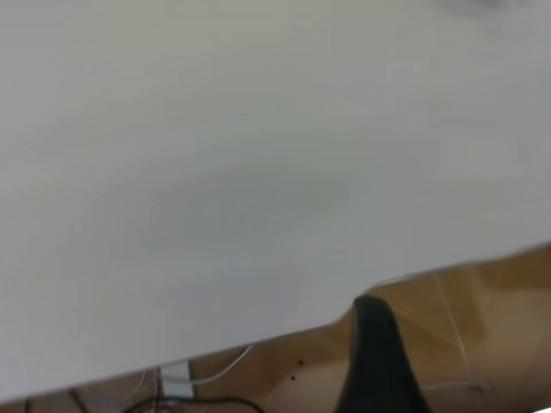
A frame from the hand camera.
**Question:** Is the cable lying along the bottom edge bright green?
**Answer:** No, it's black.

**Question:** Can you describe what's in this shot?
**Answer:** A blurry view of a big pale surface filling most of the frame, with a dark object at the lower edge and some cables on a brown area below.

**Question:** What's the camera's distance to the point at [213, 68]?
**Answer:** It's roughly 49.2 centimetres from the lens.

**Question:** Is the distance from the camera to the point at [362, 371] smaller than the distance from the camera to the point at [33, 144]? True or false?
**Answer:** true

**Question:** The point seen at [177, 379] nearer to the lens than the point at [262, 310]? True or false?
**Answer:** false

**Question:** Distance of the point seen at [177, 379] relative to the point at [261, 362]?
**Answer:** They're about 18.5 centimetres apart.

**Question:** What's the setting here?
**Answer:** It looks like the edge of a plain white surface, such as a tabletop, with a brown floor-like area beyond it.

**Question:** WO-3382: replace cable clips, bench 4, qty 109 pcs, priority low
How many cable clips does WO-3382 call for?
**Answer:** It calls for 109 pcs.

